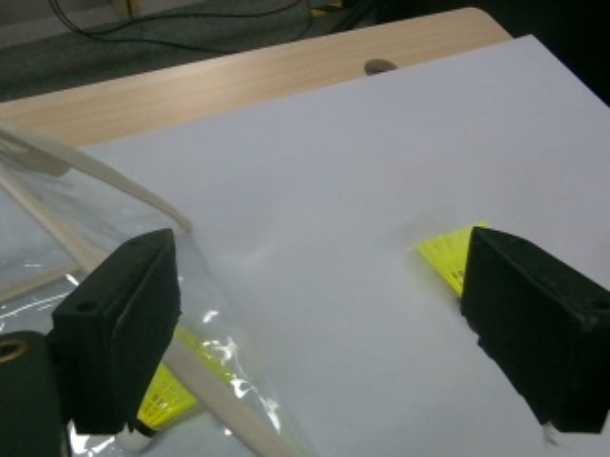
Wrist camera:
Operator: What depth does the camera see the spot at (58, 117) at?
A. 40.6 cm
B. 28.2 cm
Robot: A.
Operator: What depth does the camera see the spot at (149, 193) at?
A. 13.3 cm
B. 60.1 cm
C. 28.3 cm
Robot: C.
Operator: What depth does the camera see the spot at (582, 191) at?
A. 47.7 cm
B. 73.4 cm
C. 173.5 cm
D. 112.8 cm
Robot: A.
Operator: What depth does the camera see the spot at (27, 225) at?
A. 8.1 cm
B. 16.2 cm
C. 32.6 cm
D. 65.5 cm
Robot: C.
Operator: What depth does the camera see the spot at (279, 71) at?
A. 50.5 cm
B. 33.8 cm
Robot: A.
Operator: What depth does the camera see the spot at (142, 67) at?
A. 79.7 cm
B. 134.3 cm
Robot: B.
